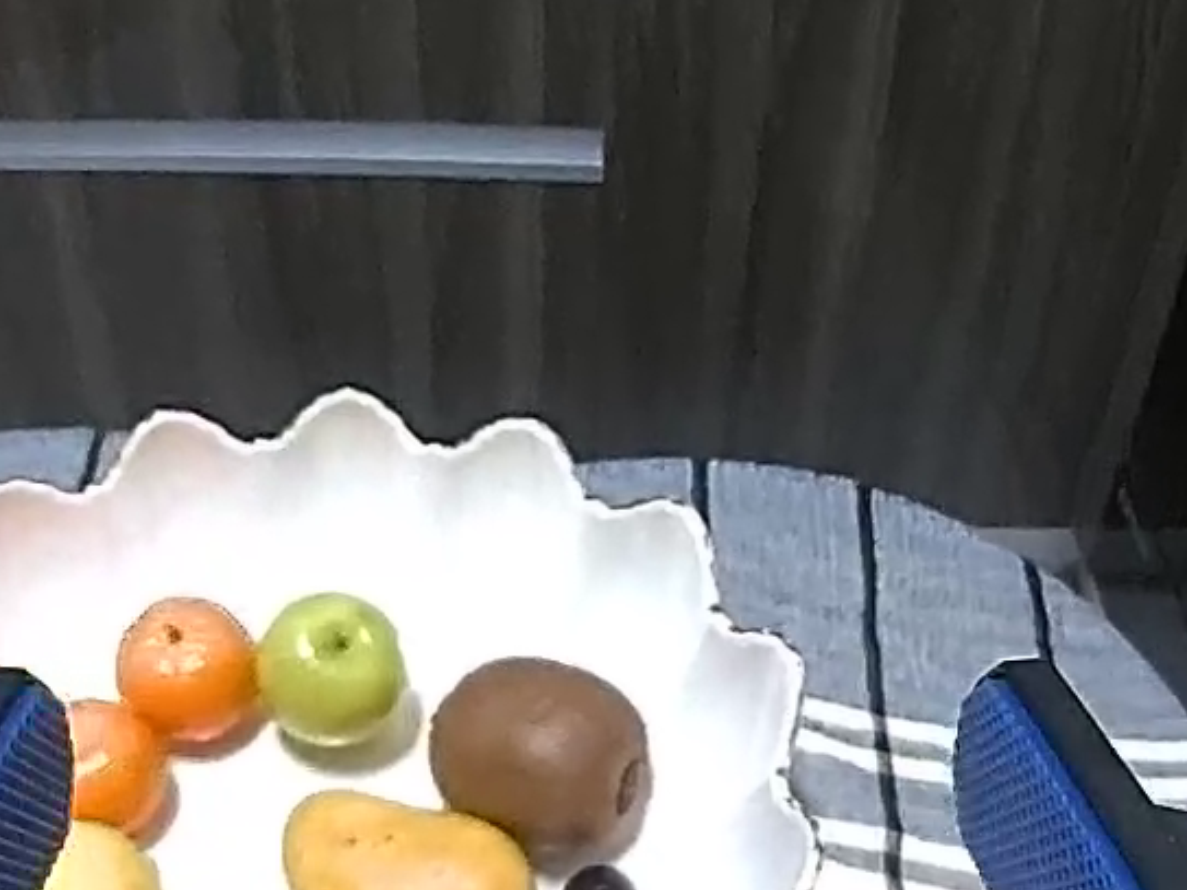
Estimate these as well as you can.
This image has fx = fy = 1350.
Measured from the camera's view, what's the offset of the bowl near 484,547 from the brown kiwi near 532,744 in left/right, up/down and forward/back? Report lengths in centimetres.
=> Left: 1 cm; up: 4 cm; forward: 8 cm
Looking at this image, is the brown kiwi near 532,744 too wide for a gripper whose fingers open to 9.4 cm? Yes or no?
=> No
